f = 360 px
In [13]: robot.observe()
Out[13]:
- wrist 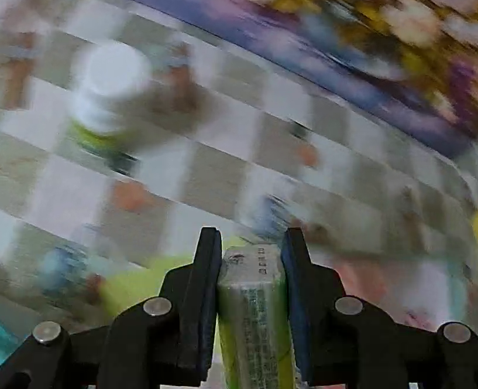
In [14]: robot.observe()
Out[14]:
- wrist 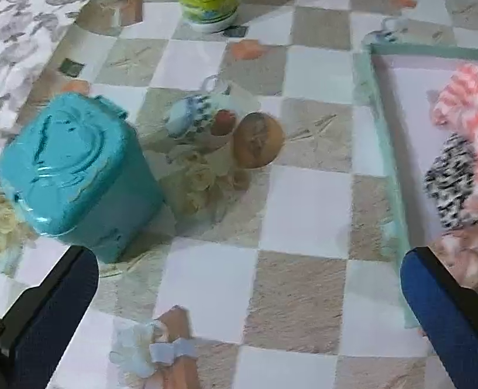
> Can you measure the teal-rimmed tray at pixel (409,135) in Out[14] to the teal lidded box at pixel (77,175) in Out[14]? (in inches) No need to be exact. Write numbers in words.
Ten inches
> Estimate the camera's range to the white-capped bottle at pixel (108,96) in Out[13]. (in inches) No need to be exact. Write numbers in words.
Nine inches
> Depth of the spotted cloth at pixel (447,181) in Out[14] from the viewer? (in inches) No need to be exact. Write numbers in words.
Nine inches
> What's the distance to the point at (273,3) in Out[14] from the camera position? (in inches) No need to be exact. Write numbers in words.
Fourteen inches
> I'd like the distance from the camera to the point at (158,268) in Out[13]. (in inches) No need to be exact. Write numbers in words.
Twelve inches
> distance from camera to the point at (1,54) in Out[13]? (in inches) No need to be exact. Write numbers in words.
Eleven inches
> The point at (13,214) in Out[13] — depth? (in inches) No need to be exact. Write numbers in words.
Ten inches
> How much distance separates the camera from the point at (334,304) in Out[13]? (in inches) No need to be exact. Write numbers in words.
Three inches
